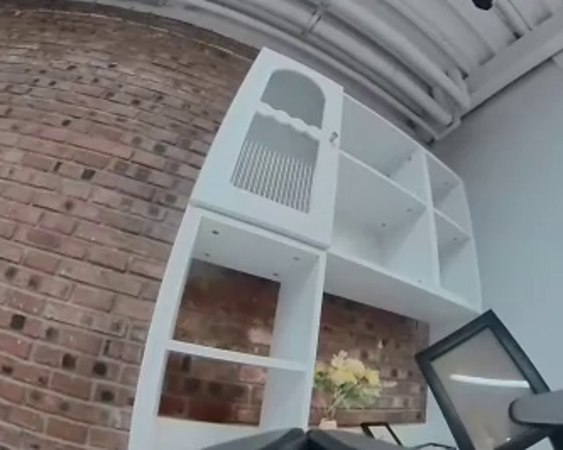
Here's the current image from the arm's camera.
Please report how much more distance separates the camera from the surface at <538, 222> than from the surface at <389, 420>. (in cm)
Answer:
About 19.0 centimeters.
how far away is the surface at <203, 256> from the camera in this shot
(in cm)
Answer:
About 62.9 centimeters.
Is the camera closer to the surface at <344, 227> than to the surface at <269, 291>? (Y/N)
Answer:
N.
